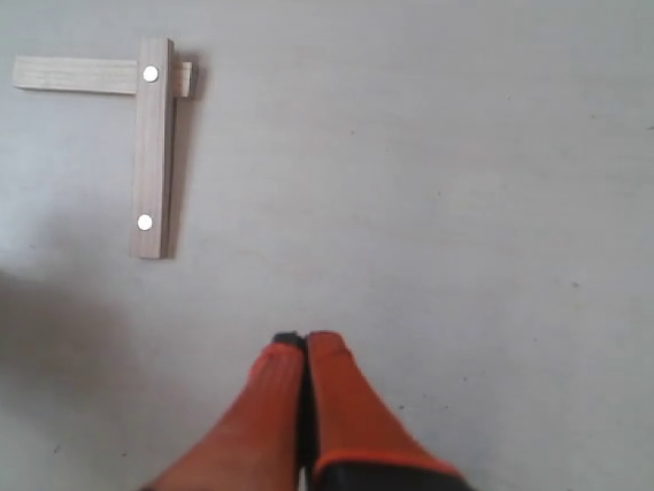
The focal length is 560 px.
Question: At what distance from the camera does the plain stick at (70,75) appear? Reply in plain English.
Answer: Looking through the camera, the plain stick at (70,75) is about 297 millimeters away.

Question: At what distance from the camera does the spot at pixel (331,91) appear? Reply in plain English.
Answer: Looking through the camera, the spot at pixel (331,91) is about 267 millimeters away.

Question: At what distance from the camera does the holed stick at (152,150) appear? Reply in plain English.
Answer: Looking through the camera, the holed stick at (152,150) is about 277 millimeters away.

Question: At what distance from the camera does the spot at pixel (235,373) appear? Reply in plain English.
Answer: Looking through the camera, the spot at pixel (235,373) is about 270 millimeters away.

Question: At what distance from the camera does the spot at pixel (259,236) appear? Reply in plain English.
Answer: Looking through the camera, the spot at pixel (259,236) is about 271 millimeters away.

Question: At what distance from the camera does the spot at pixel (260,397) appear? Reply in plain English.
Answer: Looking through the camera, the spot at pixel (260,397) is about 89 millimeters away.

